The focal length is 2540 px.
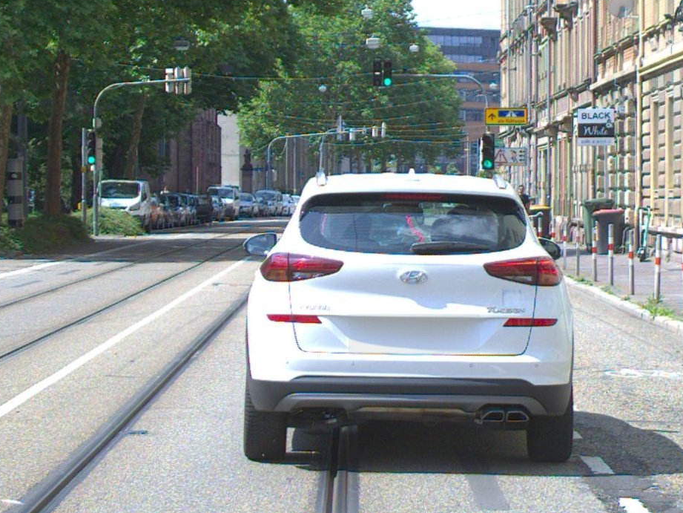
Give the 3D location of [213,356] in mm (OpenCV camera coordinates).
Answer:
(-1180, 917, 23416)

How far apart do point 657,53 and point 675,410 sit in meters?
42.0

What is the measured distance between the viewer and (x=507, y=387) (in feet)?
43.7

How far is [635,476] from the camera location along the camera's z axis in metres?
14.0

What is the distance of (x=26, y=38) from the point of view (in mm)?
54692

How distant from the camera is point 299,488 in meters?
13.3

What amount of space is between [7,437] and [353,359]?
116 inches

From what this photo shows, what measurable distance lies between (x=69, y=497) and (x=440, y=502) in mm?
1858

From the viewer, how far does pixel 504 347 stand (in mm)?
13342

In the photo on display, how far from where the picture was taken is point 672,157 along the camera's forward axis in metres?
55.9

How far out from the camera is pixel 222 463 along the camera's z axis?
1436cm

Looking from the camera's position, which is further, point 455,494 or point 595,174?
point 595,174

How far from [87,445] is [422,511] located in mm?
3562

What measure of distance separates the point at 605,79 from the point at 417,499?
59.2 metres

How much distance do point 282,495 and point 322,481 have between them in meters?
0.81

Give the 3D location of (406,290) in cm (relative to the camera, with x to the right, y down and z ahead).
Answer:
(34, 18, 1332)

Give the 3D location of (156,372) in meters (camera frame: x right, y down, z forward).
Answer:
(-1.53, 0.95, 21.12)

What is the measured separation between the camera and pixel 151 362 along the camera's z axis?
2218 cm

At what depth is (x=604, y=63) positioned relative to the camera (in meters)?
73.4
